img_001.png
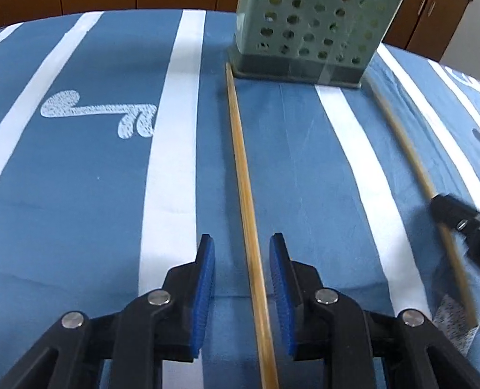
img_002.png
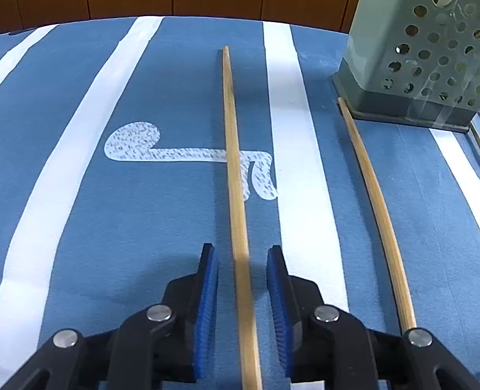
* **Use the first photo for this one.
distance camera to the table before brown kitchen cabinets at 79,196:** 14.7 centimetres
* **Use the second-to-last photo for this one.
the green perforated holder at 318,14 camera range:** 18.6 centimetres
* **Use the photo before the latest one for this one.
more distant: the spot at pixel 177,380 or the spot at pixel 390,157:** the spot at pixel 390,157
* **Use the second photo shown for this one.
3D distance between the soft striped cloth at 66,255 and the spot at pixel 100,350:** 7.4 centimetres
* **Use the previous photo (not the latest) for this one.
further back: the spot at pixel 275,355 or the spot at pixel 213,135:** the spot at pixel 213,135
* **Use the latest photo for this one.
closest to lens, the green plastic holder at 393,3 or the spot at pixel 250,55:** the green plastic holder at 393,3
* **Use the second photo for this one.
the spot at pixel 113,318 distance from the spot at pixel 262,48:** 24.1 centimetres
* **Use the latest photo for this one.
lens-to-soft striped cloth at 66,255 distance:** 12.6 centimetres
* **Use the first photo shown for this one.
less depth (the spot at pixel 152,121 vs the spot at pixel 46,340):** the spot at pixel 46,340
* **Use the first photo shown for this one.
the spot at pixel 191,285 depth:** 9.0 centimetres
